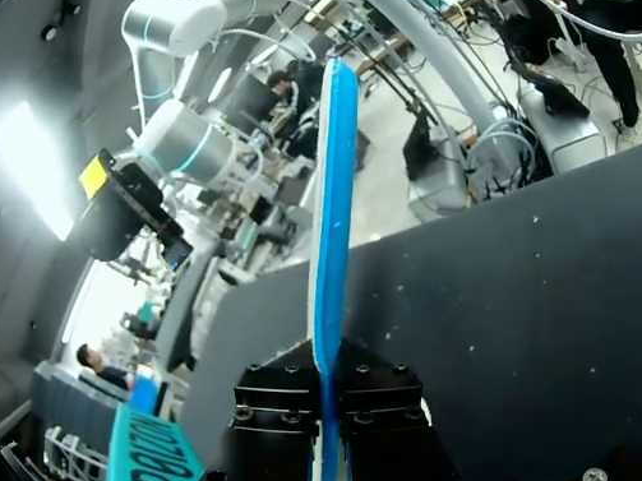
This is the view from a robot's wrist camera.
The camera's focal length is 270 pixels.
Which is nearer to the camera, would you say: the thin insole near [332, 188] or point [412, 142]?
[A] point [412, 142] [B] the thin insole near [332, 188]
[B]
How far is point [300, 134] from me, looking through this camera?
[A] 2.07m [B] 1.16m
[A]
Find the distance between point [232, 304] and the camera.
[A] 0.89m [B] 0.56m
[B]
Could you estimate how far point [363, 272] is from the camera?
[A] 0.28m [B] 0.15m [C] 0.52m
[A]
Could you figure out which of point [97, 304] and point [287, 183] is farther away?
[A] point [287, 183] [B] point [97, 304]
[B]
